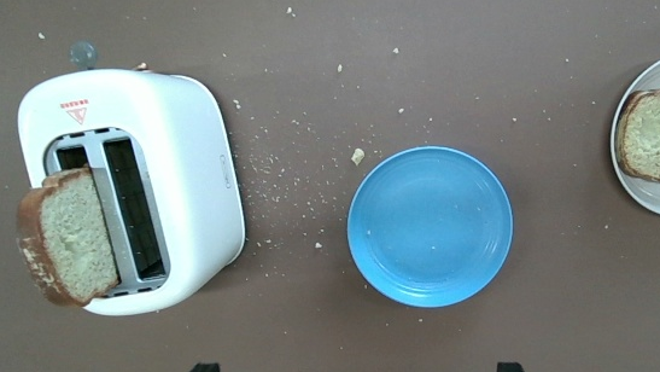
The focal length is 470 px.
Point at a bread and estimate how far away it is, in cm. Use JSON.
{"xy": [65, 248], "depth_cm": 36.6}
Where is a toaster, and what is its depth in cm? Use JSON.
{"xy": [149, 133], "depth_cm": 40.1}
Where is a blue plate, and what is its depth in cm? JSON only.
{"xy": [430, 215], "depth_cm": 57.5}
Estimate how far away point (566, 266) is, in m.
0.60
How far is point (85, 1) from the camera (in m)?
0.53
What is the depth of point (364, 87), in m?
0.55
